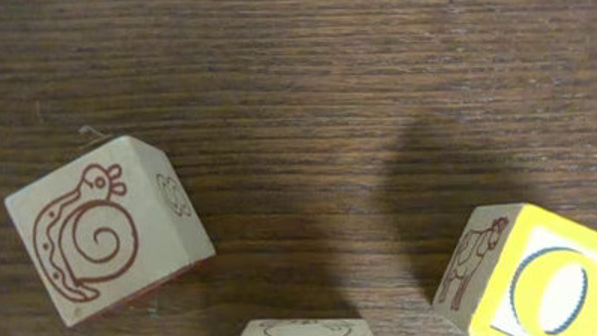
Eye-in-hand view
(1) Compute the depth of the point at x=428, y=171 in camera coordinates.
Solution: 13.2 cm
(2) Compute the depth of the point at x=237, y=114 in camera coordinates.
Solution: 13.5 cm
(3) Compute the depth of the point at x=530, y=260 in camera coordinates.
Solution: 9.8 cm
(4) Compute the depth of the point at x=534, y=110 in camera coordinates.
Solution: 13.3 cm
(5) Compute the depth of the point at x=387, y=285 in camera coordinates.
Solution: 12.9 cm
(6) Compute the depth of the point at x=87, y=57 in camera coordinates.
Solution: 13.8 cm
